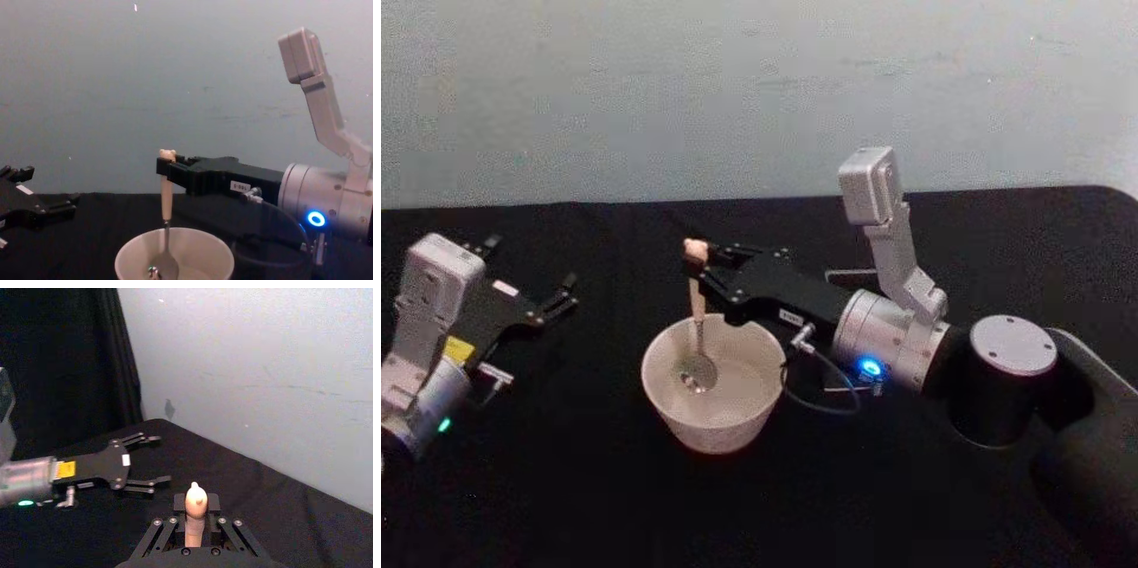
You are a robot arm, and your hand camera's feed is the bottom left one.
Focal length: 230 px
[request] Looking at this photo, is the spot at 118,428 farther from the camera than the black curtain at 59,364?
[reply] Yes.
[request] Looking at this photo, is the spot at 288,324 farther from the camera than the spot at 152,309?
[reply] No.
[request] Looking at this photo, is the spot at 122,412 farther from the camera than the spot at 150,441?
[reply] Yes.
[request] Looking at this photo, is the spot at 303,454 farther from the camera than the spot at 319,316?
[reply] Yes.
[request] How far apart, point to point, are the black curtain at 59,364 and the spot at 150,441?
[reply] 631mm.
